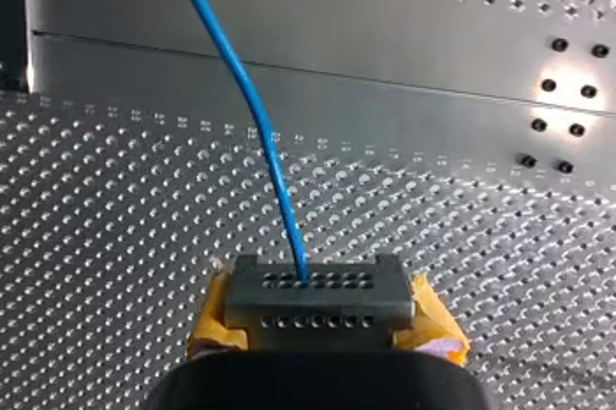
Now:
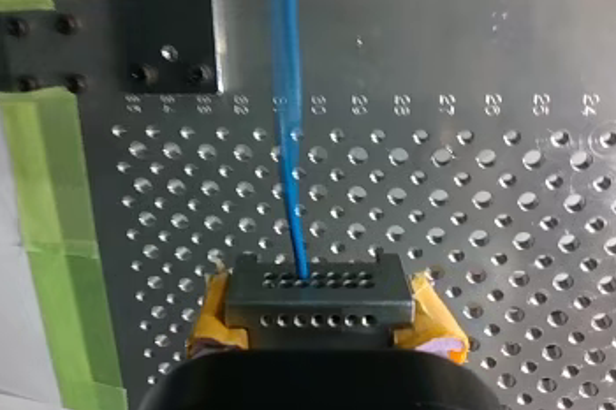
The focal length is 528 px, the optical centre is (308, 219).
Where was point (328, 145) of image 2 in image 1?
[94, 131]
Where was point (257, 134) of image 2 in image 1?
[53, 120]
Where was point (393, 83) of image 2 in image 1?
[130, 102]
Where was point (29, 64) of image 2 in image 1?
out of view
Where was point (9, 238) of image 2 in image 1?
out of view
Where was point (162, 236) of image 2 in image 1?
out of view
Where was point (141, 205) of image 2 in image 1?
out of view
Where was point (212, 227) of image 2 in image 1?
[22, 174]
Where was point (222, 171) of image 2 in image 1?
[30, 139]
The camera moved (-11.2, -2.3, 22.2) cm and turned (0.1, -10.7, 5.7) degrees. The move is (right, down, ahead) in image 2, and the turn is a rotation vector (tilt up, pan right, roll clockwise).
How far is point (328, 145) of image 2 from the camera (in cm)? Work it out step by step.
Match in image 1: (94, 131)
Lens distortion: small
Corrected for the turn = (94, 131) rotated by (-0.1, 10.7, -5.7) degrees = (195, 153)
Shift in x = 195 - 328 = -133 px
Pixels from centre = 195 - 308 = -113 px
Depth = (focal length * move right - pixels from centre * move ahead) / shift = (528 * (-11.2) - (-113) * 22.2) / (-133) = (-5913.6 - (-2508.6)) / (-133) = -3405 / (-133) = 25.6 cm
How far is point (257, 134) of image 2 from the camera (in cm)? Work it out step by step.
Match in image 1: (53, 120)
Lens distortion: small
Corrected for the turn = (53, 120) rotated by (-0.1, 10.7, -5.7) degrees = (158, 147)
Shift in x = 158 - 257 = -99 px
Pixels from centre = 158 - 308 = -150 px
Depth = (focal length * move right - pixels from centre * move ahead) / shift = (528 * (-11.2) - (-150) * 22.2) / (-99) = (-5913.6 - (-3330)) / (-99) = -2583.6 / (-99) = 26.1 cm
